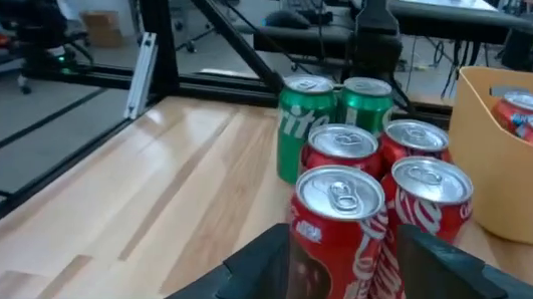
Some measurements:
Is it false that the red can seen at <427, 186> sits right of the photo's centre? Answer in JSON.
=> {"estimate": "no"}
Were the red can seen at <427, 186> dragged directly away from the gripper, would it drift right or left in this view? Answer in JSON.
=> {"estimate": "right"}
